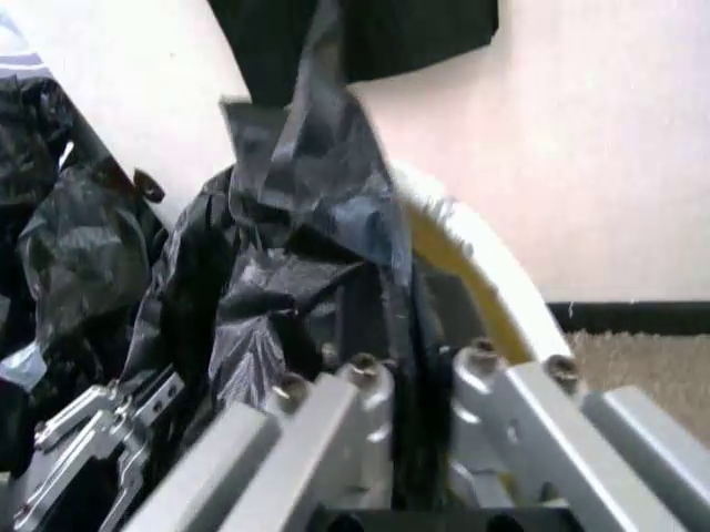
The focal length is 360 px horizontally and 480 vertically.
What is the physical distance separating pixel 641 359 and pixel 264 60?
0.619m

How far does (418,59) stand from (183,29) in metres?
0.329

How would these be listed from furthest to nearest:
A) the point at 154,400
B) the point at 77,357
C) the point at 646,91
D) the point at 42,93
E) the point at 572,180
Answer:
the point at 42,93 > the point at 77,357 > the point at 572,180 > the point at 646,91 > the point at 154,400

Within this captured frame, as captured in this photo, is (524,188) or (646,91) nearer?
(646,91)

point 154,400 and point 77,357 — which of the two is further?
point 77,357

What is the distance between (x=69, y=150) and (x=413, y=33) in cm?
91.1

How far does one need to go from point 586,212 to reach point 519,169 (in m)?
0.100

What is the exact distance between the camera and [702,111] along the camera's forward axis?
13.98 inches

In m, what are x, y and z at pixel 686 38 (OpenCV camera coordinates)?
(0.307, -0.158, 0.326)

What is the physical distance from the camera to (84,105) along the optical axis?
2.138 ft

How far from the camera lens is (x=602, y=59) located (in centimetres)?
35.5

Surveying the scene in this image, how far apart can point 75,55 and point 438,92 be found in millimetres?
585

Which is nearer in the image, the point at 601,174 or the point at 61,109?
the point at 601,174

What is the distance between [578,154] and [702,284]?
0.235 m

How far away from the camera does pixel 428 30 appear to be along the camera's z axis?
0.363 m

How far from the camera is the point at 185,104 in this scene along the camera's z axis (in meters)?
0.571

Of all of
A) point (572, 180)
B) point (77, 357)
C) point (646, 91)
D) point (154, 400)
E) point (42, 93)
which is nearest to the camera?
point (154, 400)

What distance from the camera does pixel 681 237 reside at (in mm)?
440

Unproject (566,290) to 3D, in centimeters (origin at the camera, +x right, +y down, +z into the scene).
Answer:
(33.3, 2.6, 55.2)

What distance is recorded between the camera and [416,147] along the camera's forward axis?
1.589 ft

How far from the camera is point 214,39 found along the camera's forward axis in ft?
1.580

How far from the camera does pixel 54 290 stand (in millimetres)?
598

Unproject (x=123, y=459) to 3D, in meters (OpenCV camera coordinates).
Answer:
(-0.126, 0.079, 0.196)
